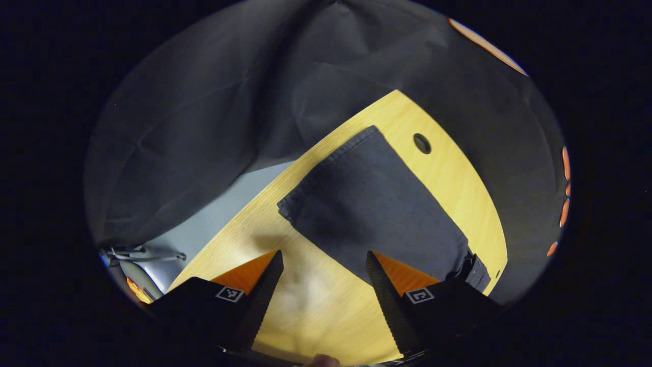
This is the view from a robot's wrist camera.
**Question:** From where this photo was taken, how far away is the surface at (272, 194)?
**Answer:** about 23.5 cm

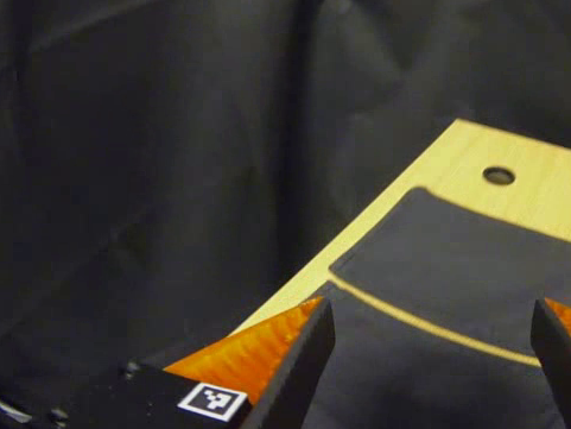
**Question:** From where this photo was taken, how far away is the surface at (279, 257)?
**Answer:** about 107.4 cm

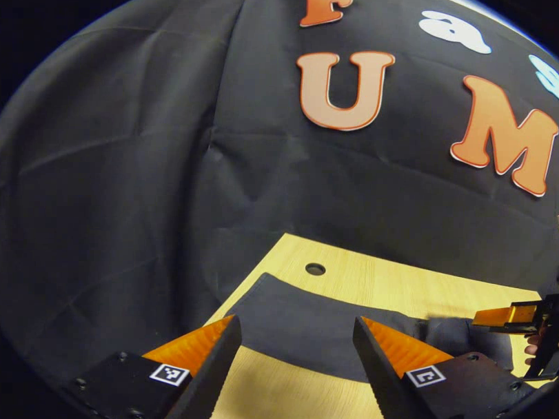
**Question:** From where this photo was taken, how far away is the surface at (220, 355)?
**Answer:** about 9.1 cm

